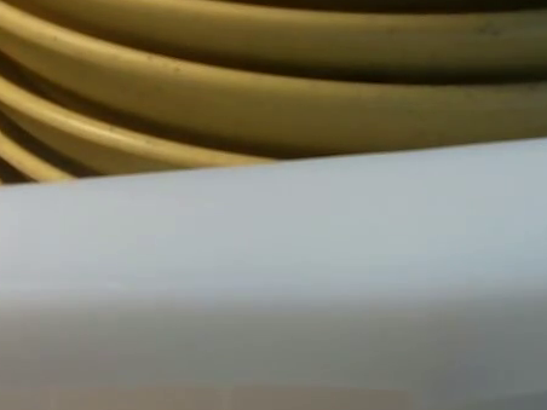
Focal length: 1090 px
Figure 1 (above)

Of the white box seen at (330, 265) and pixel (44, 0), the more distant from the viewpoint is pixel (44, 0).
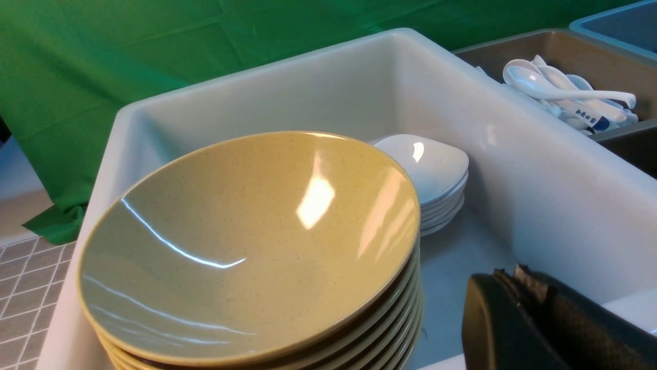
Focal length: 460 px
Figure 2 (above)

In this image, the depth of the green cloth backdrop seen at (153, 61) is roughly 66.4 centimeters.
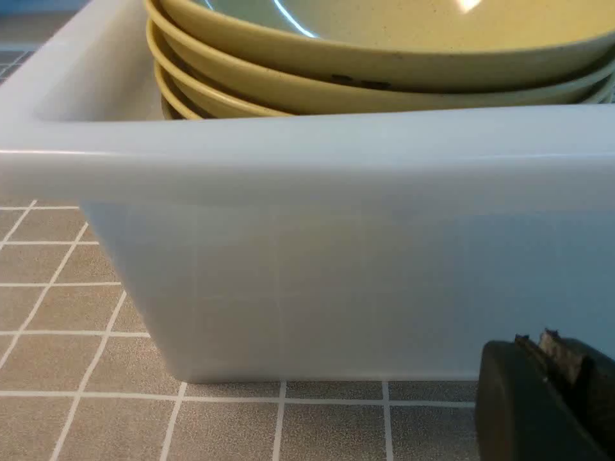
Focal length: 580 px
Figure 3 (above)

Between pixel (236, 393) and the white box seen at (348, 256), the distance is 10.7 centimeters.
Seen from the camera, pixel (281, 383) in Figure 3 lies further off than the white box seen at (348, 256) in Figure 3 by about 7.3 centimeters.
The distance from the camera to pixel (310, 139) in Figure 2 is 39.1 centimeters.
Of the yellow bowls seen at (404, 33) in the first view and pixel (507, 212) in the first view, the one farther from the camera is the yellow bowls seen at (404, 33) in the first view.
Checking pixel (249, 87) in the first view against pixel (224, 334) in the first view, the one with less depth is pixel (224, 334) in the first view.
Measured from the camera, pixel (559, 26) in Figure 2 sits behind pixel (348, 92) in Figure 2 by 10.7 centimeters.
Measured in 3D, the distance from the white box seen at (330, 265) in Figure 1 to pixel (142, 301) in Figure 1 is 2.3 centimeters.
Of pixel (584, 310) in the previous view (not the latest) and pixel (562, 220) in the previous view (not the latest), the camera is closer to pixel (584, 310) in the previous view (not the latest).
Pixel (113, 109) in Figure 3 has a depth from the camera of 19.7 centimeters.
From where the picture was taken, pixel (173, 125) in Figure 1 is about 18.5 centimeters away.
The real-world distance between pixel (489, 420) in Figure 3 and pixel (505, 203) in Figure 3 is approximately 5.5 centimeters.
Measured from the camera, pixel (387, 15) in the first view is 16.7 centimeters away.
